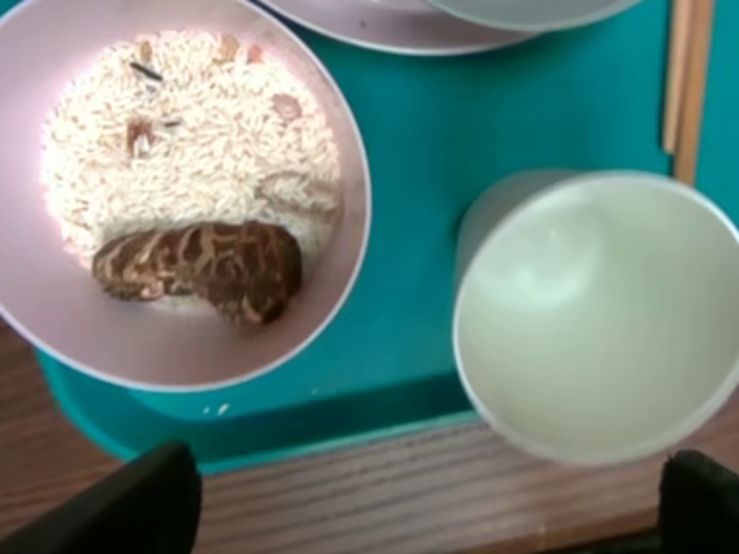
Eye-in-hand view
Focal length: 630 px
Q1. What's the range from the camera to the white cup located at [605, 312]?
A1. 7.7 in.

Q2. Order point [603, 306] and point [91, 412] by distance to the camera: which is closest?
A2. Point [603, 306].

Q3. Estimate how far from the lens point [510, 295] is.
A3. 8.7 in.

Q4. Need the farther of point [387, 308] and point [220, 291] from the camera.
A4. Point [387, 308].

Q5. Tell me the distance from the viewpoint to point [505, 281].
A5. 8.7 in.

Q6. Point [387, 308] to the white cup located at [605, 312], how far?
A6. 3.2 in.

